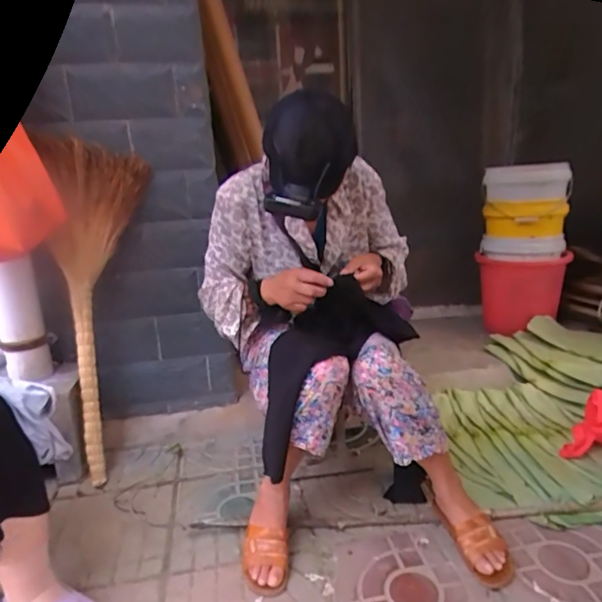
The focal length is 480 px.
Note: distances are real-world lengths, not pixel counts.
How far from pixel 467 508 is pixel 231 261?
2.361 feet

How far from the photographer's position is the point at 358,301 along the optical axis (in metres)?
0.976

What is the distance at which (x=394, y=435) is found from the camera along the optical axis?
87.2cm

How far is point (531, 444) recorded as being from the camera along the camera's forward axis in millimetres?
1238

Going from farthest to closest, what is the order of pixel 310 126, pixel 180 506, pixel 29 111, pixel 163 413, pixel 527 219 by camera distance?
pixel 527 219 → pixel 163 413 → pixel 29 111 → pixel 180 506 → pixel 310 126

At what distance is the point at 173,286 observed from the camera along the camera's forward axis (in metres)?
1.464

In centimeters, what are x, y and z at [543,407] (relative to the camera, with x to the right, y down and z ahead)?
(74.2, 32.5, 146.9)

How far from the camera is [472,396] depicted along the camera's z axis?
59.92 inches

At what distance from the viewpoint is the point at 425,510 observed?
1.065 meters

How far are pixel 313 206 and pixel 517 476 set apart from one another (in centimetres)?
79.8

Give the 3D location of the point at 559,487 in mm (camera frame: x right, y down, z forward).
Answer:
(576, 416, 1069)

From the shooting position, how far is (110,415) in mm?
1517

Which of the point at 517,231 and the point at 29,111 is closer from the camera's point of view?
the point at 29,111

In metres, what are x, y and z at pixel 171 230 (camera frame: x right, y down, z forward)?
(-0.390, -0.212, 1.449)

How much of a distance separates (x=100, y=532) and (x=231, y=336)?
527mm

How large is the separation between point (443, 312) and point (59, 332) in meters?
1.789

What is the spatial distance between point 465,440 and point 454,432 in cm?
3.1

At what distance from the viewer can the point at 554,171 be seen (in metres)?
1.692

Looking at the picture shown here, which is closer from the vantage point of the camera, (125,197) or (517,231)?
(125,197)

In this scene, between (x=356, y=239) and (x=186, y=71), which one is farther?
(x=186, y=71)

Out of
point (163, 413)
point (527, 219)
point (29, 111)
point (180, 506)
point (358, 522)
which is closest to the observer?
point (358, 522)

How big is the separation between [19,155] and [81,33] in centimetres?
40.8

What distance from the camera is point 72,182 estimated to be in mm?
1334
